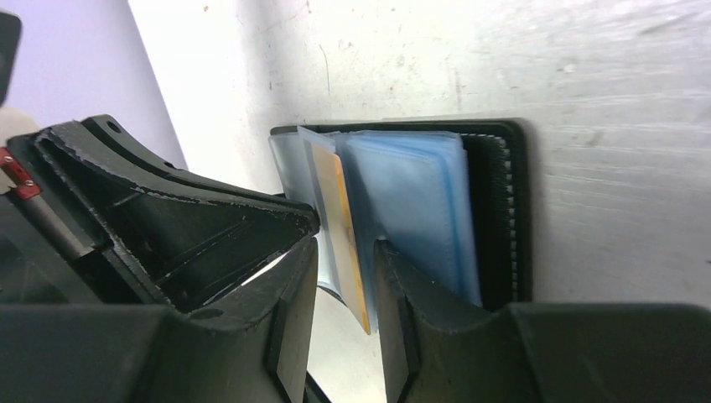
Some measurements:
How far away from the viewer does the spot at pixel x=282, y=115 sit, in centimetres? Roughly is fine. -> 20 centimetres.
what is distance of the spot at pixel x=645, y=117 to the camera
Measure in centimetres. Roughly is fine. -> 6 centimetres.
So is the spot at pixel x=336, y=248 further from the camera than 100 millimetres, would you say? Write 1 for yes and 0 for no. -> 1
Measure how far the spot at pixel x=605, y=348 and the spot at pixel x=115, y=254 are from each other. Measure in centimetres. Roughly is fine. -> 18 centimetres.
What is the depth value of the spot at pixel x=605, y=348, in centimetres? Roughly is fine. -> 3 centimetres.
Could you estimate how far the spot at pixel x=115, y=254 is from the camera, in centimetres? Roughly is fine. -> 16 centimetres.
